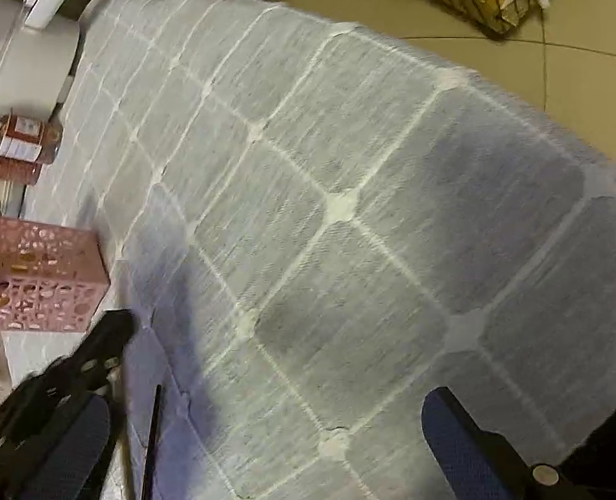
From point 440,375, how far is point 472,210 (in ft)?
0.19

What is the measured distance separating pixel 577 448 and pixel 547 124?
4.42 inches

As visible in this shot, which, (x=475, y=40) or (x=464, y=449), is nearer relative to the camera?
(x=464, y=449)

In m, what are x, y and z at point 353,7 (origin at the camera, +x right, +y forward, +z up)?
(0.088, 0.571, 0.415)

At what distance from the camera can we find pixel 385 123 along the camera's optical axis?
15.5 cm

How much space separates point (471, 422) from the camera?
3.46 inches

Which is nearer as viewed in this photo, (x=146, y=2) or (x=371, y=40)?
(x=371, y=40)

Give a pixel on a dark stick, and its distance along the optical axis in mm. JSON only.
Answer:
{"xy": [148, 485], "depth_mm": 218}

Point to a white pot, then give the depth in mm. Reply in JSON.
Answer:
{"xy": [14, 58], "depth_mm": 354}

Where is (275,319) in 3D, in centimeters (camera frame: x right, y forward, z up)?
(-1.5, 17.5, -3.2)

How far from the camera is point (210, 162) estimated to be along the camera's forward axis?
0.22m

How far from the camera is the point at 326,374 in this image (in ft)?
0.51

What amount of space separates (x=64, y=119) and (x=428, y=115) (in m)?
0.48

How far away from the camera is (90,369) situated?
16.3 cm

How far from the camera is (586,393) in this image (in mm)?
96

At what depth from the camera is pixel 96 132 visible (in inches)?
13.75

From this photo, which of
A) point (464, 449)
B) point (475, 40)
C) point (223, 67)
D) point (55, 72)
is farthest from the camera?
point (475, 40)

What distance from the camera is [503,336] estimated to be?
11.7 centimetres

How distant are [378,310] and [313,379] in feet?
0.14

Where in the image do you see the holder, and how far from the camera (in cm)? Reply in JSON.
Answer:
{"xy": [45, 283], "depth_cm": 24.2}
